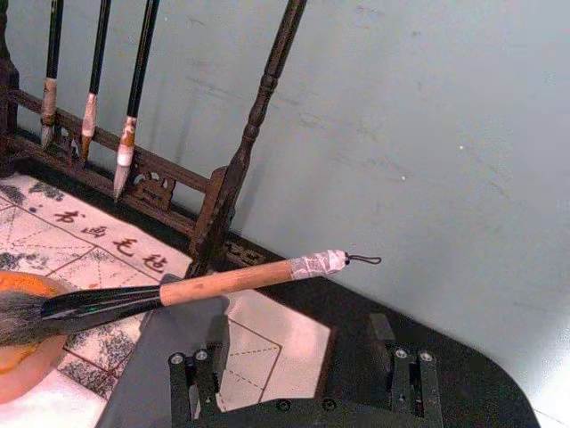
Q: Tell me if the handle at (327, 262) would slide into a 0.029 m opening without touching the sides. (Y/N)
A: Y
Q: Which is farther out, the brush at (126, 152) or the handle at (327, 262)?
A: It's the brush.
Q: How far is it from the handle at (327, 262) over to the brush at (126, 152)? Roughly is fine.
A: About 0.21 m.
